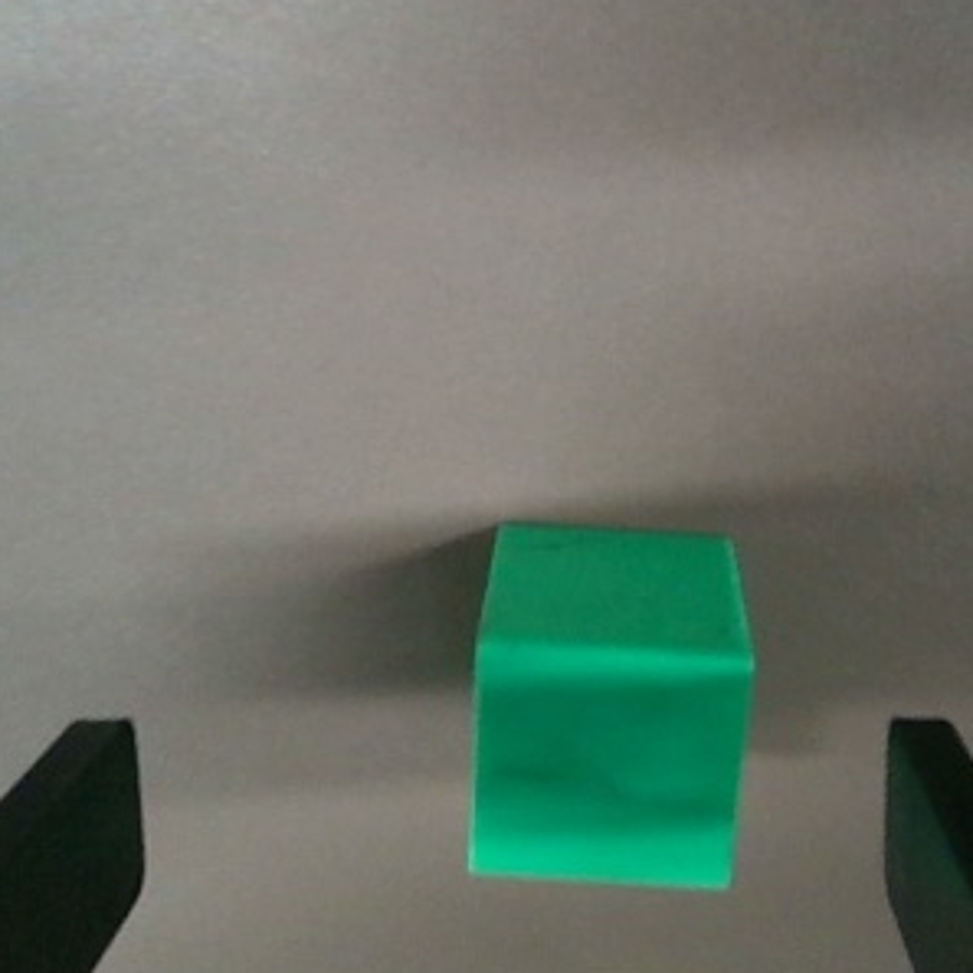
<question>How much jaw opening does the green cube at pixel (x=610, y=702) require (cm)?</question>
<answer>The true width of the green cube at pixel (x=610, y=702) is 3.4 centimetres.</answer>
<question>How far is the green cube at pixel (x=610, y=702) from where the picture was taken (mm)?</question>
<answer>The green cube at pixel (x=610, y=702) appears at a camera distance of 159 millimetres.</answer>
